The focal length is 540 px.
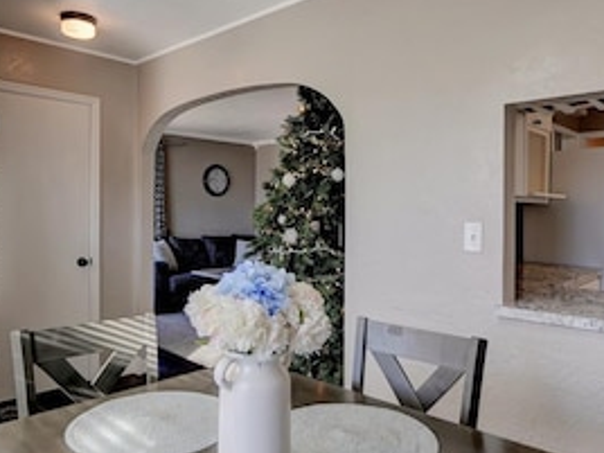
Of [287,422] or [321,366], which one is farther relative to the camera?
[321,366]

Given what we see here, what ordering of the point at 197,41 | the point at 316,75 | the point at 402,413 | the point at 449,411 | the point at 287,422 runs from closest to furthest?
the point at 287,422
the point at 402,413
the point at 449,411
the point at 316,75
the point at 197,41

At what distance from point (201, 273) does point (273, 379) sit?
591 centimetres

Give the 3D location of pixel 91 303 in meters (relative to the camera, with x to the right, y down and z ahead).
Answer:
(-1.46, 0.53, 3.76)

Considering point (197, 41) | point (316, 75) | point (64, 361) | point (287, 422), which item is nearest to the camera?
point (287, 422)

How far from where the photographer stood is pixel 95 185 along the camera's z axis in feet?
12.4

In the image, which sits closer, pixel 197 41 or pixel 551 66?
pixel 551 66

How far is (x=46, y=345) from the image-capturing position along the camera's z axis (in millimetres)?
1708

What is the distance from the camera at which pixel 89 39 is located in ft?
11.2

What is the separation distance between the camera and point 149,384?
5.84ft

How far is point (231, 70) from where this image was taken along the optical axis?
3.23 meters

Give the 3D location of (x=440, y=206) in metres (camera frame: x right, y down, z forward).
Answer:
(0.58, -0.09, 2.24)

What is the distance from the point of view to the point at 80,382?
1744 millimetres

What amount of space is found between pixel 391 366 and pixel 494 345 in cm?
60

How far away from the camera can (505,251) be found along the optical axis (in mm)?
2054

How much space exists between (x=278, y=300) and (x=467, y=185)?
53.4 inches

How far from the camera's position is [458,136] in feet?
7.11

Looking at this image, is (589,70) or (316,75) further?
(316,75)

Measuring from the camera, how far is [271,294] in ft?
3.38

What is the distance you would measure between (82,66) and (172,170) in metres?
3.97

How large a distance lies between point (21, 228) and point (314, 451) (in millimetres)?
2904

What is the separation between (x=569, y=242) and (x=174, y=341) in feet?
11.7

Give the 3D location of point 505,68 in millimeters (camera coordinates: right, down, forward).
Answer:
(784, -608, 2026)
